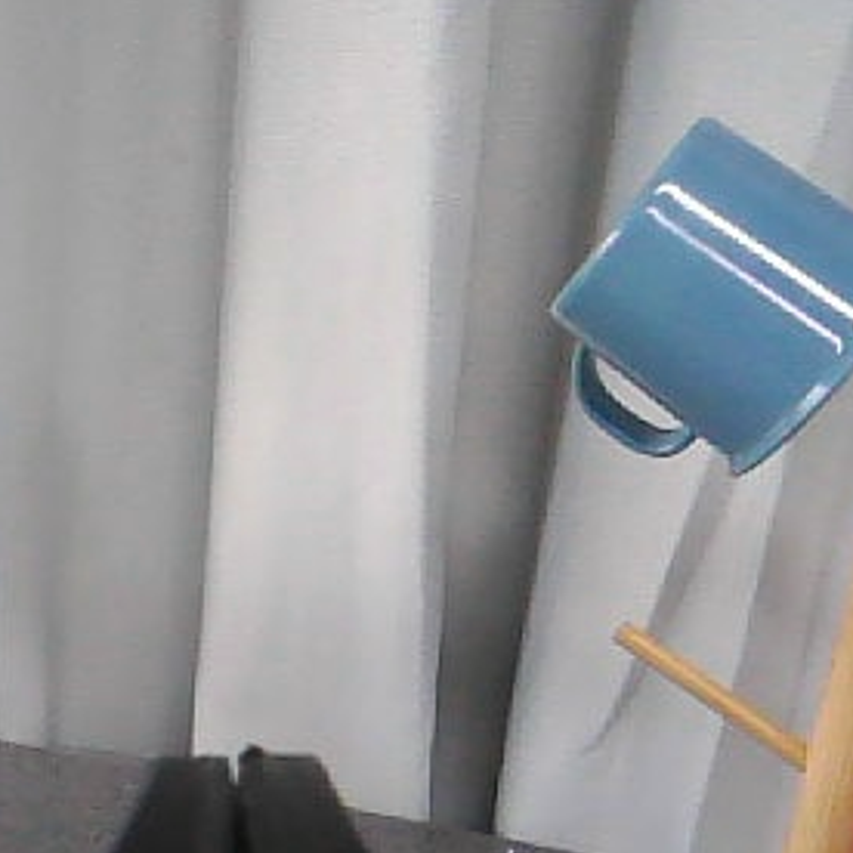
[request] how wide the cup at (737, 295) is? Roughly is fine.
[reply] Roughly 7 centimeters.
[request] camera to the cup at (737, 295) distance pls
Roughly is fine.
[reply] Roughly 37 centimeters.
